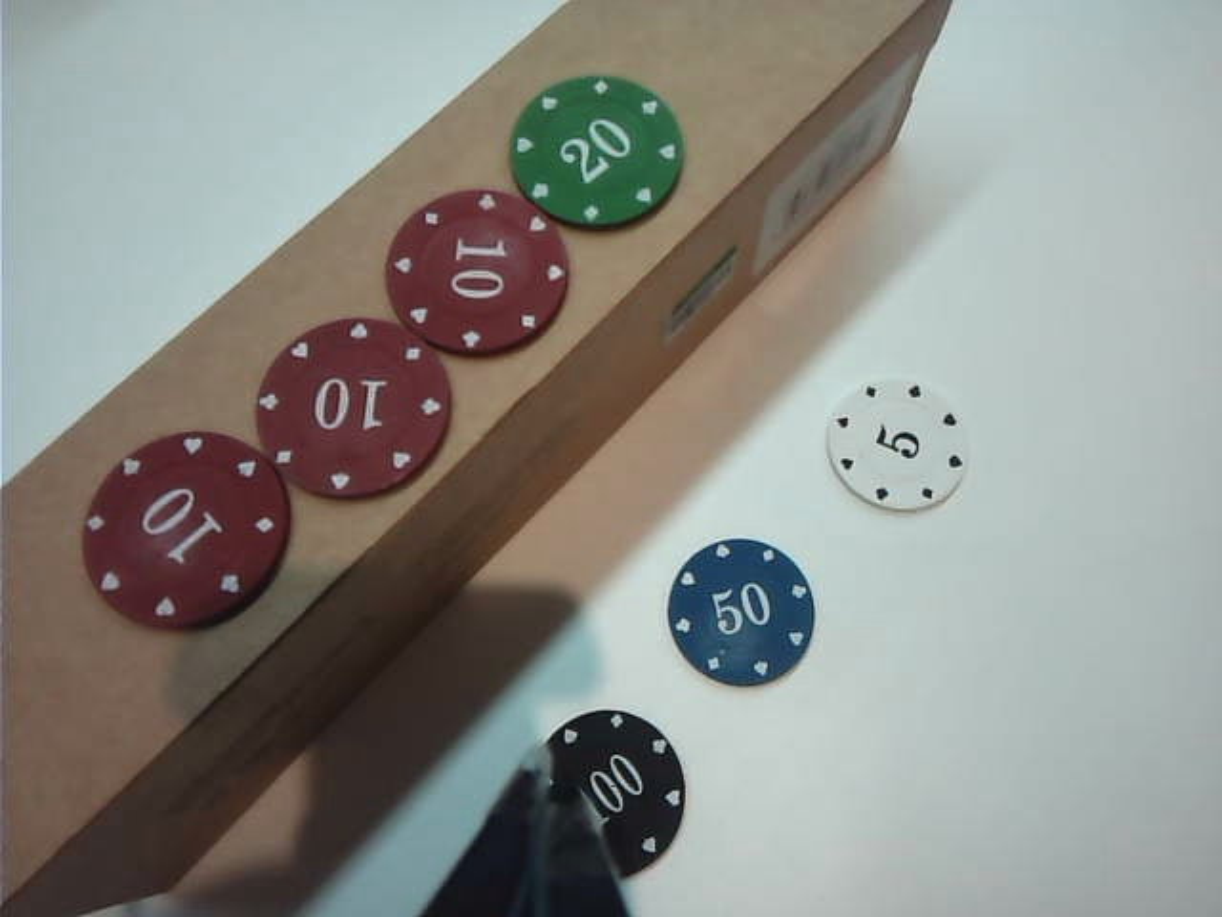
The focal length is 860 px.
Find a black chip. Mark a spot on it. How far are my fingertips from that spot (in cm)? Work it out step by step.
Where the fingertips would meet: at (542, 808), depth ≈ 9.5 cm
Black chip: at (617, 789), depth ≈ 21.6 cm
Ahead = object depth − fingertip depth = 21.6 − 9.5 = 12.1 cm
Right of the fingertips ≈ 0.7 cm
Down from the fingertips ≈ 4.4 cm
Distance = √(ahead² + right² + down²) = √(12.1² + 0.7² + 4.4²) = 12.9 cm
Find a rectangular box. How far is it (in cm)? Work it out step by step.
Location: (501, 444)
Edges: (271, 256), (532, 511)
Size in the image = √((532 − 271)² + (511 − 256)²) = 365 px
Real size ≈ 8.6 cm
Depth = focal length × real size / size in the image = 860 × 8.6 / 365 = 20.3 cm
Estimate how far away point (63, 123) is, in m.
0.275
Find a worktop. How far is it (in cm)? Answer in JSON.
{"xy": [1072, 726], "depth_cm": 22.2}
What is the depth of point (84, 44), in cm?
28.4
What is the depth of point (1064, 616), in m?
0.230
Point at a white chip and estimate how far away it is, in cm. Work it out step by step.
Location: (898, 444)
Edges: (827, 446), (965, 446)
Size in the image = 965 − 827 = 138 px
Real size ≈ 3.8 cm
Depth = focal length × real size / size in the image = 860 × 3.8 / 138 = 23.7 cm
